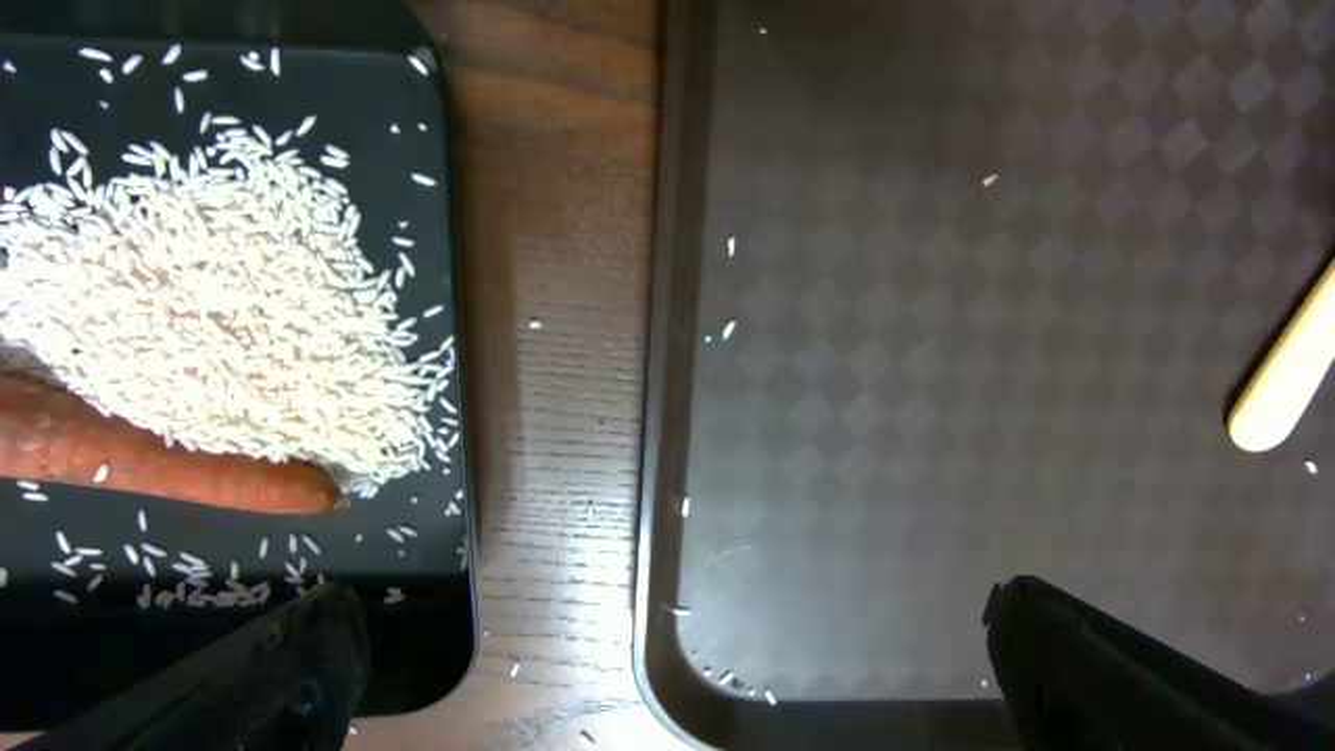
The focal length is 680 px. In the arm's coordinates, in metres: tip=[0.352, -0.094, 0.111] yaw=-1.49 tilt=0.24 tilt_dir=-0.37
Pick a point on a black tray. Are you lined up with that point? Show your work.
Black tray: pixel (1008, 184)
Going straight down, the gripper lands at: (629, 394)
Gap right in the picture ≈ 0.113 m
Gap up in the picture ≈ 0.064 m
Picture right, in the arm's axes = (cos(yaw), sin(yaw)) = (cos(-1.49), sin(-1.49)) = (0.081, -0.997)
Picture up, in the arm's axes = (-sin(yaw), cos(yaw)) = (0.997, 0.081)
Move = gap right × picture right + gap up × picture up = 0.113 × (0.081, -0.997) + 0.064 × (0.997, 0.081) = (0.073, -0.107) m
Goal = tip + move = (0.352, -0.094) + (0.073, -0.107) = (0.425, -0.201) m
Distance to move = √(0.073² + (-0.107)²) = 0.130 m
Lined up (within 0.02 m)? 0.130 ≥ 0.02, so no
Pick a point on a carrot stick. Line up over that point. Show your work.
Carrot stick: pixel (57, 437)
Going straight down, the gripper lands at: (629, 394)
Gap right in the picture ≈ -0.153 m
Gap up in the picture ≈ -0.005 m
Picture right, in the arm's axes = (cos(yaw), sin(yaw)) = (cos(-1.49), sin(-1.49)) = (0.081, -0.997)
Picture up, in the arm's axes = (-sin(yaw), cos(yaw)) = (0.997, 0.081)
Move = gap right × picture right + gap up × picture up = -0.153 × (0.081, -0.997) + (-0.005) × (0.997, 0.081) = (-0.017, 0.152) m
Goal = tip + move = (0.352, -0.094) + (-0.017, 0.152) = (0.335, 0.058) m
Distance to move = √((-0.017)² + 0.152²) = 0.153 m
Lined up before moving (within 0.02 m)? 0.153 ≥ 0.02, so no
